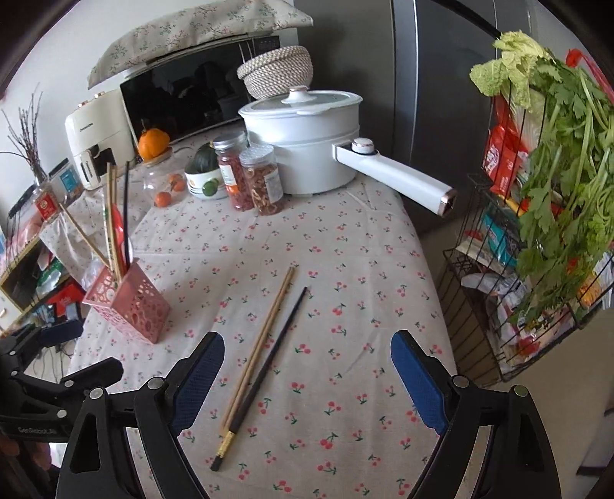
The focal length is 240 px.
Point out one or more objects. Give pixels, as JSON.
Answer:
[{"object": "wire rack", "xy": [497, 314]}]

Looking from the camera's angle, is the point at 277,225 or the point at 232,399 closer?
the point at 232,399

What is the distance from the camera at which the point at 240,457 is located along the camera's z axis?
0.17 metres

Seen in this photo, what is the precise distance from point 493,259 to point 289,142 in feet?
1.25

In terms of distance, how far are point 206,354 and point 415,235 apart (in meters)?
0.36

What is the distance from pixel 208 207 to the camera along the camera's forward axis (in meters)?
0.46

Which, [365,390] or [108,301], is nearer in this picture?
[365,390]

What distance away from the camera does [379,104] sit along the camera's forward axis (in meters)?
0.48

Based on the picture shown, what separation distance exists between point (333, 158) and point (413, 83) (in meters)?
0.28

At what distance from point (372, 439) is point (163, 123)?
2.497 feet

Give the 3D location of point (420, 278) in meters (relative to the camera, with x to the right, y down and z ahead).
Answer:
(0.150, 0.010, 0.294)

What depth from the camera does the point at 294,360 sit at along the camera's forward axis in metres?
0.24

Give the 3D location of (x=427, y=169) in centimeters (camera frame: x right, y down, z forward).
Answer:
(31.6, -27.1, 53.4)

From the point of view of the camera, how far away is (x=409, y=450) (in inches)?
6.25

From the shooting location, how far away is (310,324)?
27.3 centimetres

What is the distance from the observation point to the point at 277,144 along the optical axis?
1.148ft

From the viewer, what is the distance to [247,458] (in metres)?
0.17

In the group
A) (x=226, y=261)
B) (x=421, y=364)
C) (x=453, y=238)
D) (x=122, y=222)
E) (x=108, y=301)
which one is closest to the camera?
(x=421, y=364)
